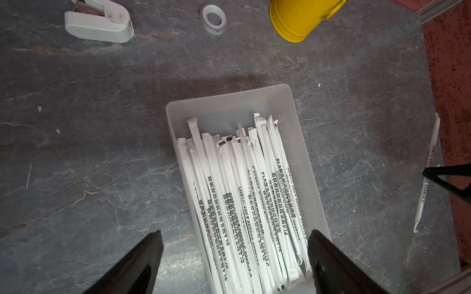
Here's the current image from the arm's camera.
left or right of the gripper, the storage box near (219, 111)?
Left
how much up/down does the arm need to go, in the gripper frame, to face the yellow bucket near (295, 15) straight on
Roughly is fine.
147 millimetres up
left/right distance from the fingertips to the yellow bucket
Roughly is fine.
106 millimetres right
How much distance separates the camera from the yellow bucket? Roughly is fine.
282 millimetres
